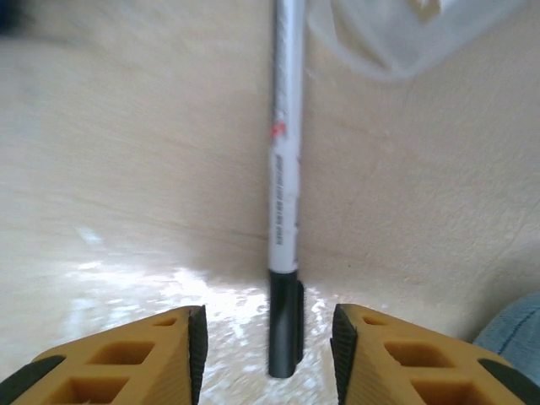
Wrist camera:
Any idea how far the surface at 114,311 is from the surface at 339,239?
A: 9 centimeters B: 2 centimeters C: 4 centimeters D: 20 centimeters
A: 9 centimeters
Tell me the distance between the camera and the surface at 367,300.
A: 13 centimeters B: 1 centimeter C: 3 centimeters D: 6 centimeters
A: 13 centimeters
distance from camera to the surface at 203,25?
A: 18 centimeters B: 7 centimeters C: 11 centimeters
C: 11 centimeters
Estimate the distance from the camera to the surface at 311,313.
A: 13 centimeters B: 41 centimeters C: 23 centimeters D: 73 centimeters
A: 13 centimeters
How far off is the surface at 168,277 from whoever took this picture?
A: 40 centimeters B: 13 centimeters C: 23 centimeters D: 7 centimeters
B: 13 centimeters
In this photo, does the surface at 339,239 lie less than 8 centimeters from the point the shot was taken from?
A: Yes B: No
B: No
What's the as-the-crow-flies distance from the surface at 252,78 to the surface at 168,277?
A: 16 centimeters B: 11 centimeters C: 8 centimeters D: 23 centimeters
C: 8 centimeters
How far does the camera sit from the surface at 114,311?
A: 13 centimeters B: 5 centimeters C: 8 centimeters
A: 13 centimeters
